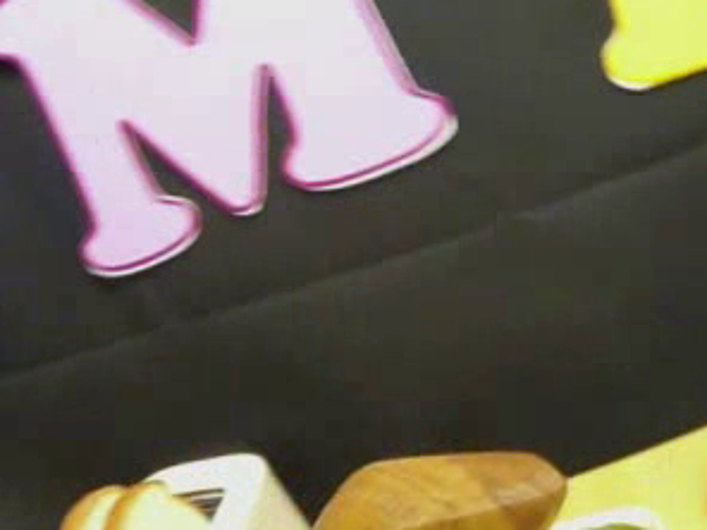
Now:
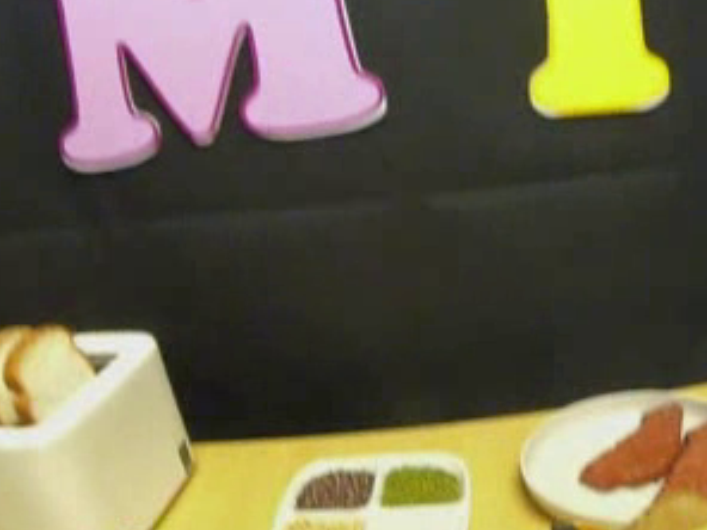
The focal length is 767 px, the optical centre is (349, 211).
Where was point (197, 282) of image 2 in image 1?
[280, 363]
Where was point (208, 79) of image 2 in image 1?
[237, 139]
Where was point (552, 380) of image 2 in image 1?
[700, 386]
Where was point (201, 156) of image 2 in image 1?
[250, 227]
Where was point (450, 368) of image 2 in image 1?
[594, 397]
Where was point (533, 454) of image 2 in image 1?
out of view
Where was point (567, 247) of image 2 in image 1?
[689, 235]
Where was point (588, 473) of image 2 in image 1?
out of view
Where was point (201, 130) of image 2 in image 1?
[243, 199]
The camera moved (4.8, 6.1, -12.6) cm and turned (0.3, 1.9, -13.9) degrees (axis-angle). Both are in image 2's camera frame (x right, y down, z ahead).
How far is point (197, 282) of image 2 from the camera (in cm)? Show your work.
Same point in image 1: (280, 363)
Lens distortion: too large to triangulate
Depth by eye ≈ 82.0 cm
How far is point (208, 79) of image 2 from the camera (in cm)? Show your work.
Same point in image 1: (237, 139)
Lens distortion: too large to triangulate
Depth by eye ≈ 77.8 cm
